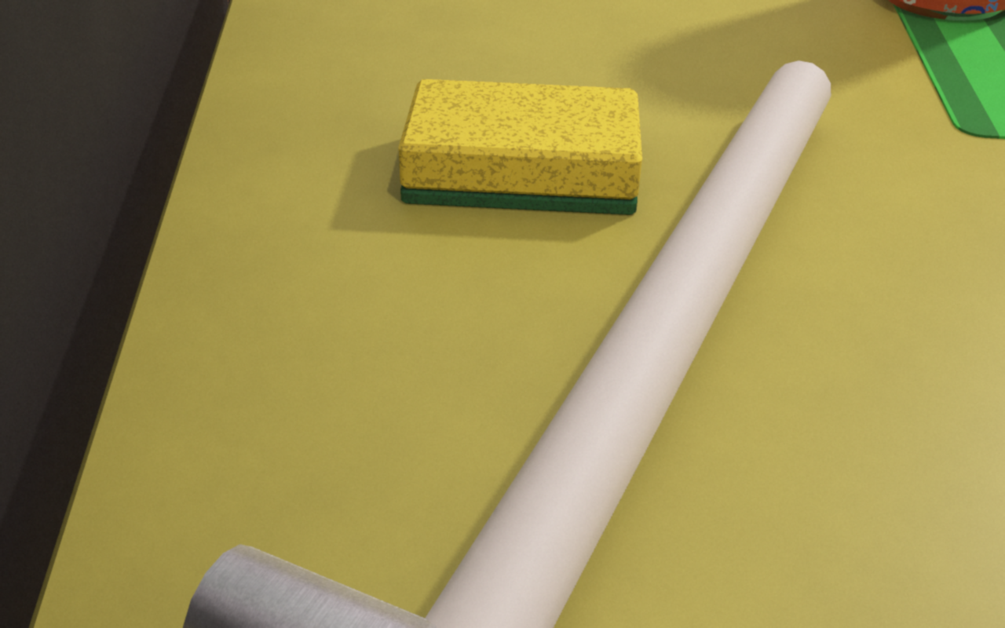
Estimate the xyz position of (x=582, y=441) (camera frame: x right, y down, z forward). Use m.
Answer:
(0.019, 0.031, 0.263)

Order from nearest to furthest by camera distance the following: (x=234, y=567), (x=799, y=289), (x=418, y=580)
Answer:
1. (x=234, y=567)
2. (x=418, y=580)
3. (x=799, y=289)

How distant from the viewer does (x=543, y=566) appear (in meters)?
0.235

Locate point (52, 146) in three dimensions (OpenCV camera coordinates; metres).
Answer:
(-0.147, -0.055, 0.357)

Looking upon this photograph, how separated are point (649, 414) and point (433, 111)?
0.170m

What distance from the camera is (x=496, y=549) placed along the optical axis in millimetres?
236

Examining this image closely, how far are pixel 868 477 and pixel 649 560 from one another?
6.8 centimetres

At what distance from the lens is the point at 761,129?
0.391 meters

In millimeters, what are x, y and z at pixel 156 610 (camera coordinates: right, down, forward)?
(-80, 69, 252)

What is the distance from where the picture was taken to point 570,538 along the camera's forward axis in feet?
0.798

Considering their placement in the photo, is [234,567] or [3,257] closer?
[234,567]

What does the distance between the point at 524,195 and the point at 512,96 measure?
0.147 ft

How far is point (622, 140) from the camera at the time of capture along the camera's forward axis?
15.16 inches

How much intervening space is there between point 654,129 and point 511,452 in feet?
0.643

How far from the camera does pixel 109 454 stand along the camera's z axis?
29.2 centimetres

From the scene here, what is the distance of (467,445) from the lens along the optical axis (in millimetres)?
297

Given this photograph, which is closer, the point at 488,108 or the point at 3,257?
the point at 3,257

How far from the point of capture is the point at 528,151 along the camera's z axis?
37.9 cm

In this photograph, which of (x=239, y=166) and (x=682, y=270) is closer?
(x=682, y=270)

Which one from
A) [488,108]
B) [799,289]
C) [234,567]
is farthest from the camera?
[488,108]

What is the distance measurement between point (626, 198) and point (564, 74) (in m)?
0.117

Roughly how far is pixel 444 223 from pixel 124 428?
135mm

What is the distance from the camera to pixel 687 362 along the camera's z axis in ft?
0.992
